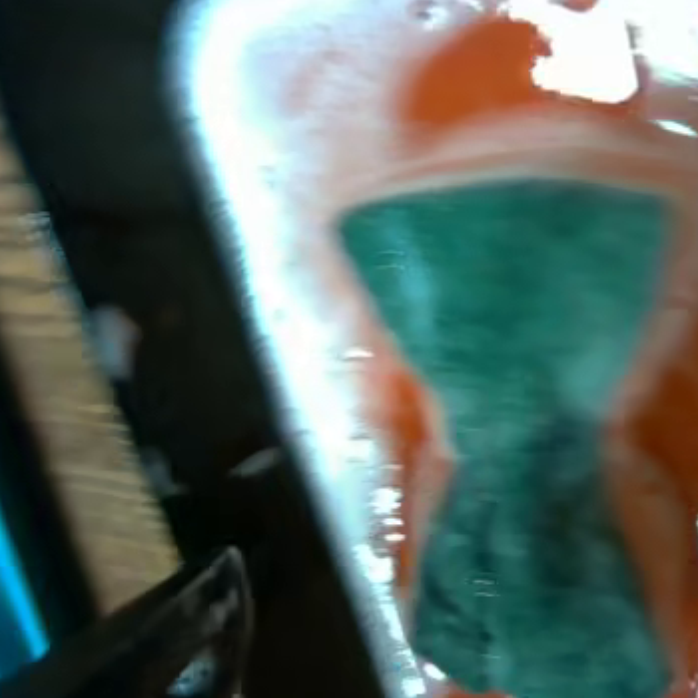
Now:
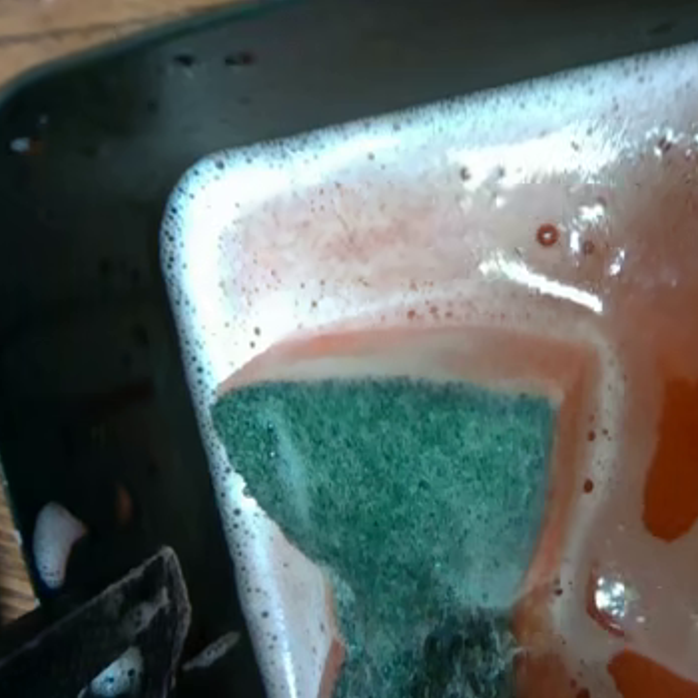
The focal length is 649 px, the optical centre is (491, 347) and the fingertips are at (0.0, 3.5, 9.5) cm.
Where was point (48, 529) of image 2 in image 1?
[110, 327]
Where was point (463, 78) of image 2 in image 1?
out of view
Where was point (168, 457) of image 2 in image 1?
[193, 281]
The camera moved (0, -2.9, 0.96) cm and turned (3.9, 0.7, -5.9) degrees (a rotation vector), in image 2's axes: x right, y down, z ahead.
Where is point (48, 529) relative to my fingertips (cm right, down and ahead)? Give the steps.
In image 1: (110, 327)
Lens distortion: small
Without the rotation = (110, 327) rotated by (-3.9, -0.7, 5.9) degrees = (102, 331)
Parallax in y = 331 - 529 = -198 px
Pixels from centre = 331 - 347 = -16 px
Depth = (focal length × move down - pixels from centre × move ahead) / parallax = (649 × (-2.9) - (-16) × 0.96) / (-198) = (-1882.1 - (-15.36)) / (-198) = -1866.74 / (-198) = 9.4 cm
Right of the camera = (x - centre x) × depth / focal length = (48 - 491) × 9.4 / 649 = -6.4 cm
Down from the camera = (y - centre y) × depth / focal length = (529 - 347) × 9.4 / 649 = 2.6 cm
Offset = (right, down, depth) - fingertips = (-6.4, 2.6, 9.4) - (0.0, 3.5, 9.5) = (-6.4, -0.9, -0.1) cm
Between the fingers? no
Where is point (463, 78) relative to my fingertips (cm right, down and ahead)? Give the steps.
In image 1: out of view, so can't triangulate
Depth by eye ≈ 8.9 cm
Right of the camera = (x - centre x) × depth / focal length = (463 - 491) × 8.9 / 649 = -0.4 cm
Down from the camera = (y - centre y) × depth / focal length = (78 - 347) × 8.9 / 649 = -3.7 cm
Offset = (right, down, depth) - fingertips = (-0.4, -3.7, 8.9) - (0.0, 3.5, 9.5) = (-0.4, -7.2, -0.6) cm
Between the fingers? no
